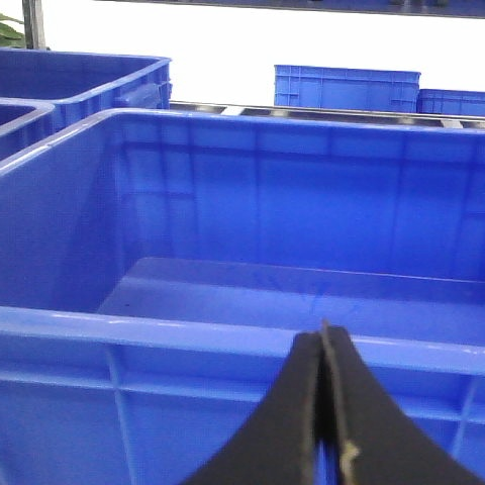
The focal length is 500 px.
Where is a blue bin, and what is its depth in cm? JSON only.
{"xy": [305, 86], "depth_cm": 147.5}
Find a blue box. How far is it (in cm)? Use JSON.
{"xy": [434, 101], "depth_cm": 173.6}
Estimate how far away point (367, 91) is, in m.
1.461
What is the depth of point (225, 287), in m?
0.495
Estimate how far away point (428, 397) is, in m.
0.196
